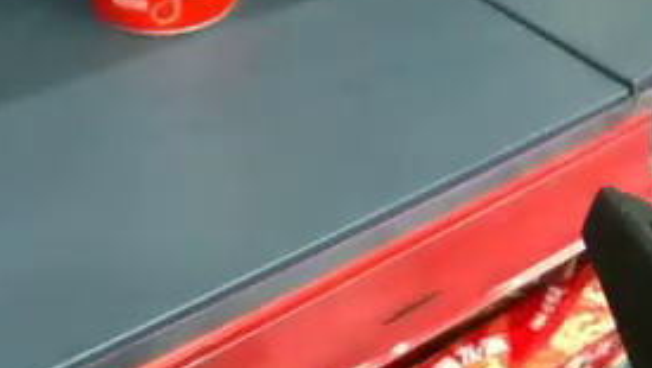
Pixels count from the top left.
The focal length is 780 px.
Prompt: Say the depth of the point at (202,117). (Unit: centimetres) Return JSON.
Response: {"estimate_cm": 29.2}

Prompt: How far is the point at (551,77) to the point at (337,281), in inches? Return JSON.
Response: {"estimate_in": 5.2}

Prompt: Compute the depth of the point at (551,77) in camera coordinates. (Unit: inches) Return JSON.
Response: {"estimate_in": 12.7}

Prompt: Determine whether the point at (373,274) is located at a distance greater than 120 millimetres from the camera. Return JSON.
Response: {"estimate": true}

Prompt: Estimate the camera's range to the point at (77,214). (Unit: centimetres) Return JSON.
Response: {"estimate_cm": 25.0}

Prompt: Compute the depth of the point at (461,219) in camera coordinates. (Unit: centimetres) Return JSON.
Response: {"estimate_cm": 27.4}

